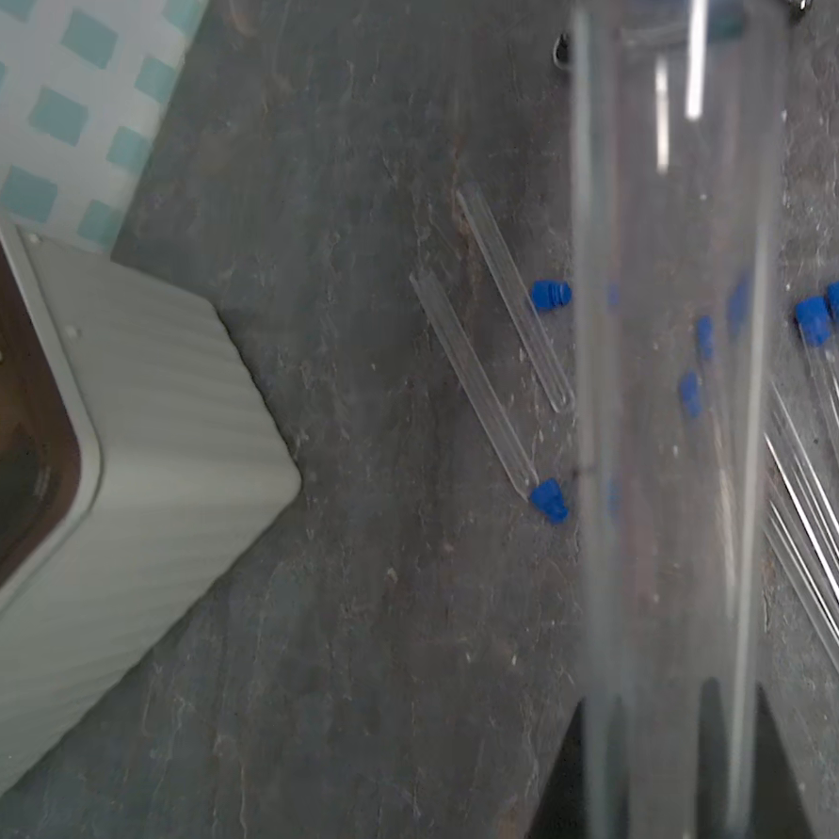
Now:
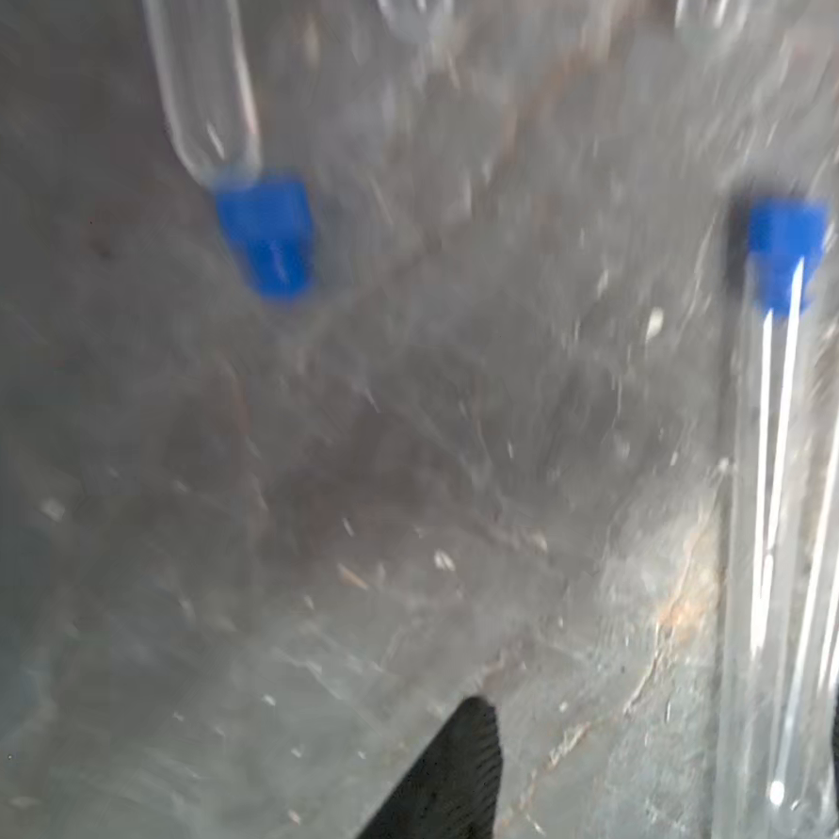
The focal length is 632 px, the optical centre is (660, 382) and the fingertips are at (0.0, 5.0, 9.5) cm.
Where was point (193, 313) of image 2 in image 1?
[535, 549]
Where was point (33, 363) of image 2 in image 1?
[493, 601]
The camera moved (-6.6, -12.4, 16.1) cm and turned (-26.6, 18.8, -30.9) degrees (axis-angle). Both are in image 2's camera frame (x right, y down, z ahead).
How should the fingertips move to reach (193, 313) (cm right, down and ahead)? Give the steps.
In image 1: (535, 549)
Lens distortion: small, but non-square pixels can throw off triangulation
Depth by eye: about 13.3 cm
Right of the camera = (x - centre x) * depth / focal length = (193 - 660) * 13.3 / 632 = -9.8 cm
Down from the camera = (y - centre y) * depth / focal length = (313 - 382) * 13.3 / 632 = -1.5 cm
Offset = (right, down, depth) - fingertips = (-9.8, -1.5, 13.3) - (0.0, 5.0, 9.5) = (-9.8, -6.5, 3.8) cm
Would the fingertips close on that exact spot? no
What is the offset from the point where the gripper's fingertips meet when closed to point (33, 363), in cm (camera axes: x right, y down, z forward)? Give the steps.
In image 1: (493, 601)
Lens distortion: small, but non-square pixels can throw off triangulation
Depth by eye: about 13.4 cm
Right of the camera = (x - centre x) * depth / focal length = (33 - 660) * 13.4 / 632 = -13.3 cm
Down from the camera = (y - centre y) * depth / focal length = (363 - 382) * 13.4 / 632 = -0.4 cm
Offset = (right, down, depth) - fingertips = (-13.3, -0.4, 13.4) - (0.0, 5.0, 9.5) = (-13.3, -5.4, 3.9) cm
Would the fingertips close on that exact spot? no
